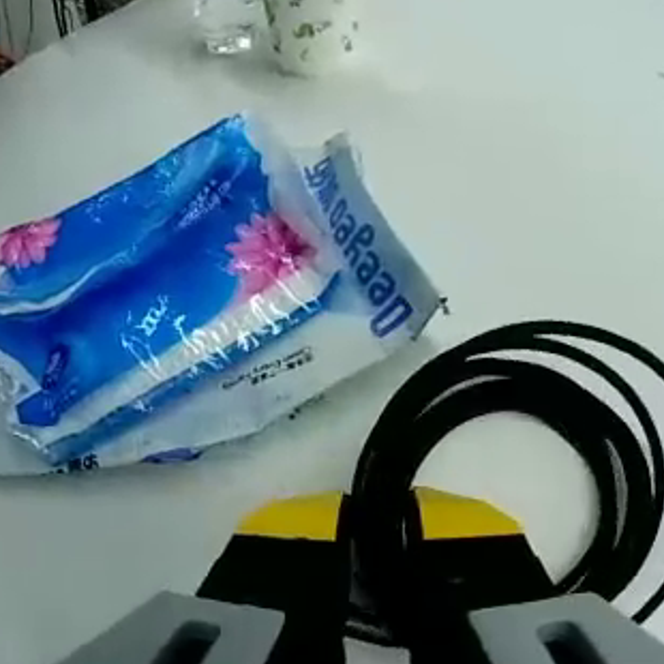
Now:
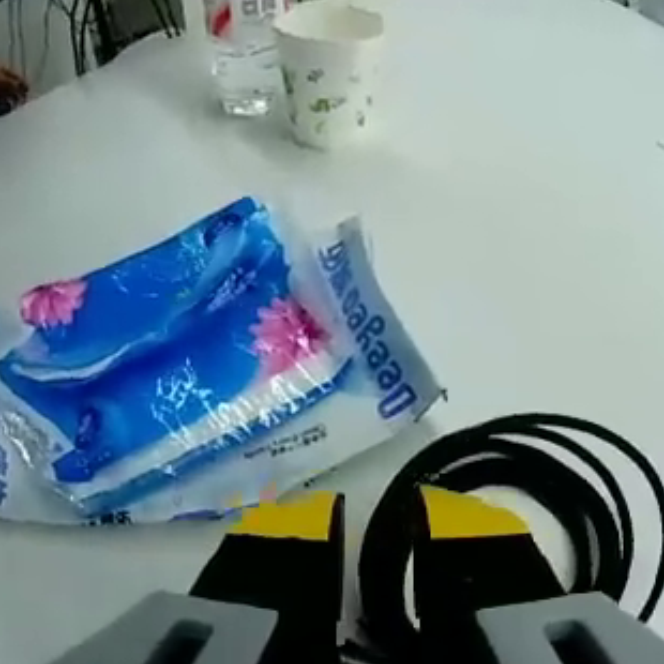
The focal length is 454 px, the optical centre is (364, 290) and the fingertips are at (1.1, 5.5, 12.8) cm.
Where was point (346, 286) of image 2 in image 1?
[333, 199]
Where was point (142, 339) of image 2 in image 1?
[109, 261]
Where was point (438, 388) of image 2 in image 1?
[436, 298]
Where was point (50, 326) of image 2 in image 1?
[22, 266]
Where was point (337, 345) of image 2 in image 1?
[323, 261]
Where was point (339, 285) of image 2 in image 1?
[326, 200]
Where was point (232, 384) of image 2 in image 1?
[208, 307]
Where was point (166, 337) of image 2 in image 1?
[134, 258]
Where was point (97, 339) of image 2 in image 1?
[65, 269]
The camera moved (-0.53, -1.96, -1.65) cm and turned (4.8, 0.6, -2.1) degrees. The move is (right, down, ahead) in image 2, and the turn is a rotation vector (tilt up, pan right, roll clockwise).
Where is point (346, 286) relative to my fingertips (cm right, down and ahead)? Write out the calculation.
Same point in image 1: (333, 199)
Lens distortion: small
With the camera's turn undone = (333, 199) rotated by (-4.8, -0.6, 2.1) degrees = (331, 237)
Disparity in y = 237 - 286 = -49 px
Pixels from centre = 237 - 290 = -53 px
Depth = (focal length × move down - pixels from centre × move ahead) / disparity = (454 × (-1.96) - (-53) × (-1.65)) / (-49) = (-889.84 - 87.45) / (-49) = -977.29 / (-49) = 19.9 cm
Right of the camera = (x - centre x) × depth / focal length = (346 - 364) × 19.9 / 454 = -0.8 cm
Down from the camera = (y - centre y) × depth / focal length = (286 - 290) × 19.9 / 454 = -0.2 cm
From the fingertips = (right, down, depth) - fingertips = (-0.8, -0.2, 19.9) - (1.1, 5.5, 12.8) = (-1.9, -5.7, 7.1) cm
Would the fingertips close on that exact spot? no
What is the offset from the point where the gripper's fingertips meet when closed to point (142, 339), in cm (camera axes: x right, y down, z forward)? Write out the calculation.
Same point in image 1: (109, 261)
Lens distortion: too large to triangulate
Estimated depth ≈ 15.0 cm
Right of the camera ≈ -8.1 cm
Down from the camera ≈ 1.8 cm
From the fingertips = (right, down, depth) - fingertips = (-8.1, 1.8, 15.0) - (1.1, 5.5, 12.8) = (-9.2, -3.7, 2.2) cm
Would the fingertips close on that exact spot? no
